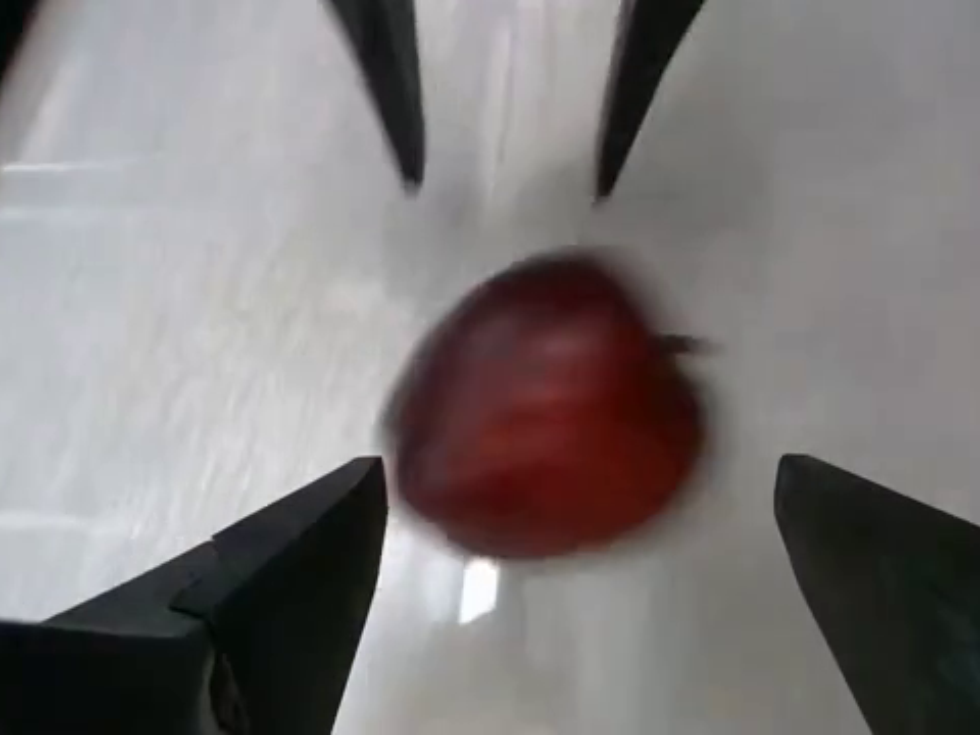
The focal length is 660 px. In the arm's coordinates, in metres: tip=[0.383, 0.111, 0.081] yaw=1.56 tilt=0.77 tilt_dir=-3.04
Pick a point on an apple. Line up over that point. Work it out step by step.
Apple: pixel (552, 433)
Spot straight below the gripper: (588, 561)
Error right in the image ≈ -0.005 m
Error up in the image ≈ 0.017 m
Image right, in the arm's axes = (cos(yaw), sin(yaw)) = (cos(1.56), sin(1.56)) = (0.011, 1.000)
Image up, in the arm's axes = (-sin(yaw), cos(yaw)) = (-1.000, 0.011)
Move = error right · image right + error up · image up = -0.005 · (0.011, 1.000) + 0.017 · (-1.000, 0.011) = (-0.017, -0.005) m
Goal = tip + move = (0.383, 0.111) + (-0.017, -0.005) = (0.366, 0.106) m
Distance to move = √((-0.017)² + (-0.005)²) = 0.018 m
Lined up to begin with (within 0.02 m)? 0.018 < 0.02, so yes
